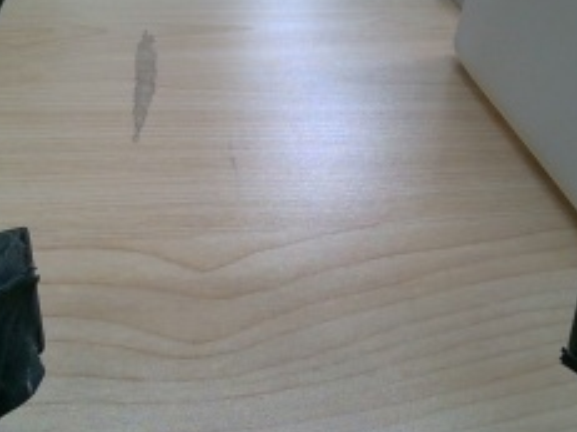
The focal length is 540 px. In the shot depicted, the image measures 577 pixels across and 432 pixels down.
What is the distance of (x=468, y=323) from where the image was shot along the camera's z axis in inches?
7.43

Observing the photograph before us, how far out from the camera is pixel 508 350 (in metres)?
0.18

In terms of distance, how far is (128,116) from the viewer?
0.26 metres

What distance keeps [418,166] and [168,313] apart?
13.3cm

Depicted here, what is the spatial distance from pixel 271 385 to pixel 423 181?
122mm

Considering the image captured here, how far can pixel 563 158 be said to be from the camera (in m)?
0.23

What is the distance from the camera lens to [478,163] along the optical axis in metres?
0.26

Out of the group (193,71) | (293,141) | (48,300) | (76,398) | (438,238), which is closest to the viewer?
(76,398)

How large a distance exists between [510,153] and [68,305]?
20.6 cm

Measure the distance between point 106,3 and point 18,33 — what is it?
0.06 m

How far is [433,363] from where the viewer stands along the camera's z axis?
17.5 cm

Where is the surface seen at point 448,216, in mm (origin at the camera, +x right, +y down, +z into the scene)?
(65, 0, 227)

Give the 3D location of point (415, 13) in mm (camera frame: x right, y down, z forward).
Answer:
(83, -132, 368)

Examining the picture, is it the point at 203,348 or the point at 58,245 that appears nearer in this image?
the point at 203,348

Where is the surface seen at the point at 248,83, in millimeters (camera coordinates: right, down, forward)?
(-22, -69, 287)

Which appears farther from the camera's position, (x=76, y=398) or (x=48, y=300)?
(x=48, y=300)

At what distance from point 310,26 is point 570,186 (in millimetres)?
183

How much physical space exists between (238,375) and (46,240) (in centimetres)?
9.1

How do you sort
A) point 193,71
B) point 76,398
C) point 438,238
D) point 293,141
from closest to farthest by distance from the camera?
point 76,398
point 438,238
point 293,141
point 193,71

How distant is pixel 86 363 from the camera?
0.534 feet

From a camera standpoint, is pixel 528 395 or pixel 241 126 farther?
pixel 241 126

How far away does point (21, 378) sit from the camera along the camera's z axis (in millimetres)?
84

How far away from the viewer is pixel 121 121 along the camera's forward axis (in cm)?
25.4
